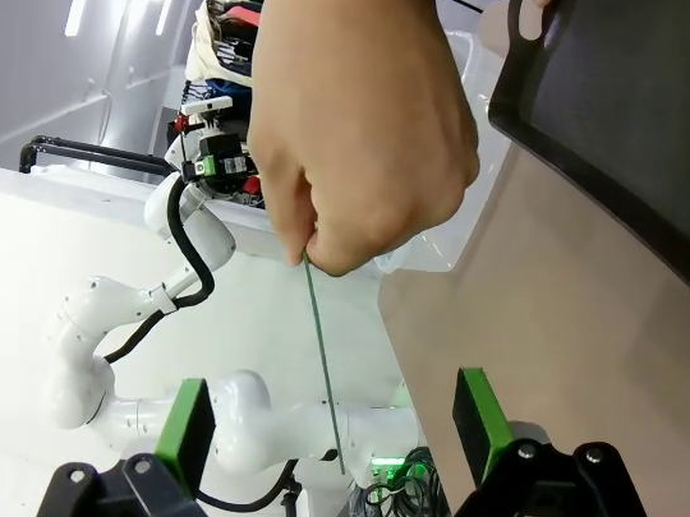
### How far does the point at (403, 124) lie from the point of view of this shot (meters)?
0.164 m

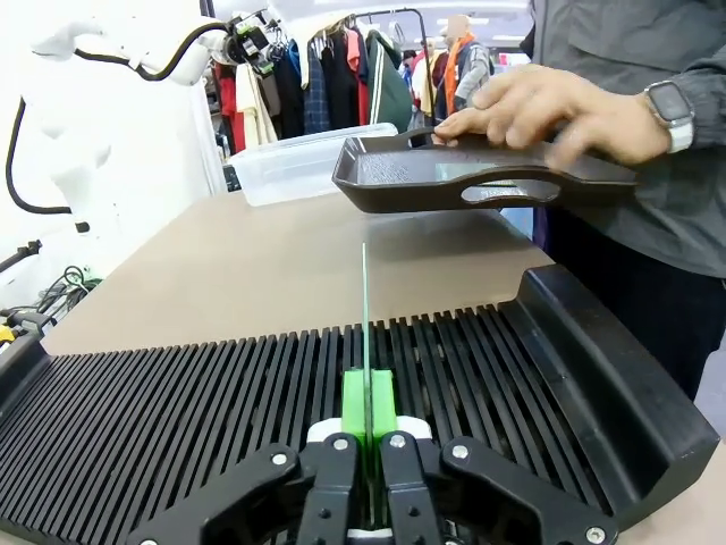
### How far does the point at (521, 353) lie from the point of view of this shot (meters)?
0.232 m

